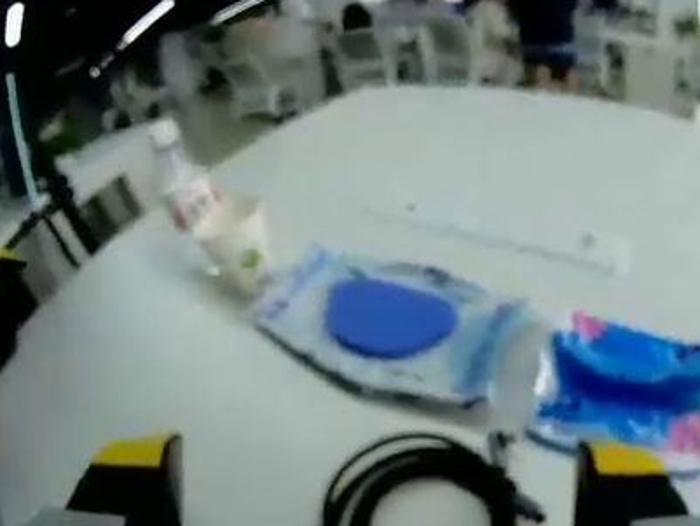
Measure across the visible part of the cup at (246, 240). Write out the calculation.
Actual span ≈ 5.6 cm
Endpoints: (216, 262), (267, 227)
Apparent span = √((267 − 216)² + (262 − 227)²) = 62 px
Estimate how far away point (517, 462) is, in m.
0.188
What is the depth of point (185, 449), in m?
0.233
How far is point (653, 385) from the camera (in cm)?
16.9
